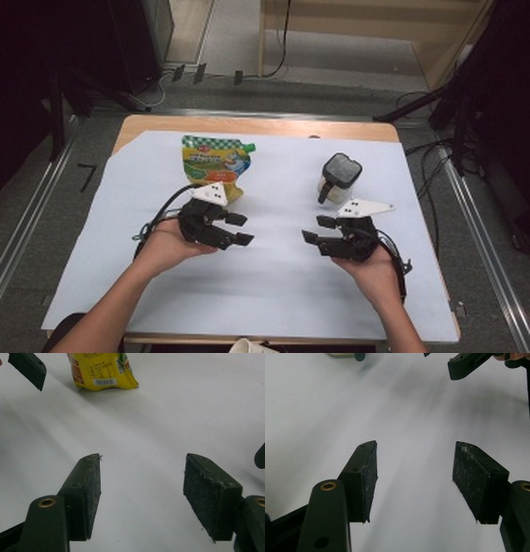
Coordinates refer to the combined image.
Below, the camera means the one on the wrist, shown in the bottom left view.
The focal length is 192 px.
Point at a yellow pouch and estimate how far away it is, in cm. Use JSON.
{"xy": [103, 370], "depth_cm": 25.3}
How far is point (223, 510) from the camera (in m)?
0.07
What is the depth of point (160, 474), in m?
0.19
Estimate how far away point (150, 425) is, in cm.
23.6
